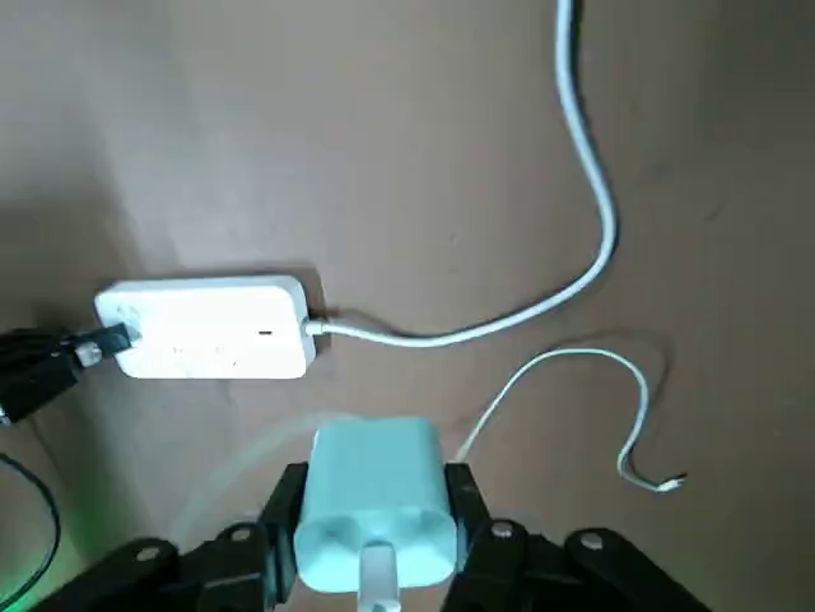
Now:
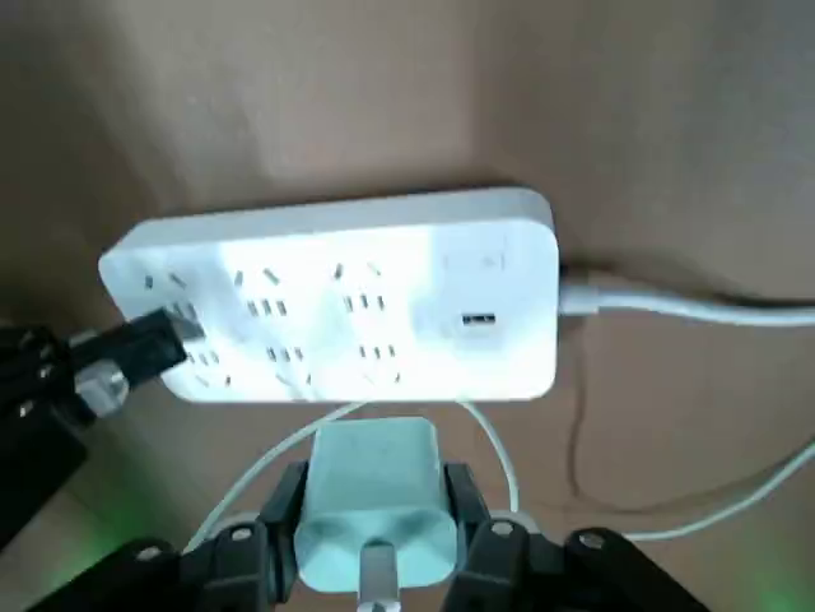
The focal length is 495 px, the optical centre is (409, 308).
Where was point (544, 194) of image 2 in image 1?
[297, 277]
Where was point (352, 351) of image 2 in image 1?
[212, 349]
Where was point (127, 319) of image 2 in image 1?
[105, 326]
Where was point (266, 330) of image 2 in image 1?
[174, 337]
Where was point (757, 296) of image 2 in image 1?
[407, 333]
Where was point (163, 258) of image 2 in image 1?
[127, 298]
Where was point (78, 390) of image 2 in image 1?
[77, 353]
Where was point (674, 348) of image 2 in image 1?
[379, 360]
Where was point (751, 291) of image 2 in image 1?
[404, 330]
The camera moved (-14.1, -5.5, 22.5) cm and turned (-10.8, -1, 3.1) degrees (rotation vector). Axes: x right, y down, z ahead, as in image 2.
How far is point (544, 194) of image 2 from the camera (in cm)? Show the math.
Same point in image 1: (297, 277)
Lens distortion: small
With the camera's turn undone = (297, 277) rotated by (10.8, 1, -3.1) degrees = (299, 188)
Disparity in x = 299 - 544 = -245 px
Pixels from centre = 299 - 409 = -110 px
Depth = (focal length * move right - pixels from centre * move ahead) / disparity = (495 * (-14.1) - (-110) * 22.5) / (-245) = (-6979.5 - (-2475)) / (-245) = -4504.5 / (-245) = 18.4 cm
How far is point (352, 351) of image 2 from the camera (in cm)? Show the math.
Same point in image 1: (212, 349)
Lens distortion: small
With the camera's turn undone = (212, 349) rotated by (10.8, 1, -3.1) degrees = (222, 266)
Disparity in x = 222 - 352 = -130 px
Pixels from centre = 222 - 409 = -187 px
Depth = (focal length * move right - pixels from centre * move ahead) / disparity = (495 * (-14.1) - (-187) * 22.5) / (-130) = (-6979.5 - (-4207.5)) / (-130) = -2772 / (-130) = 21.3 cm
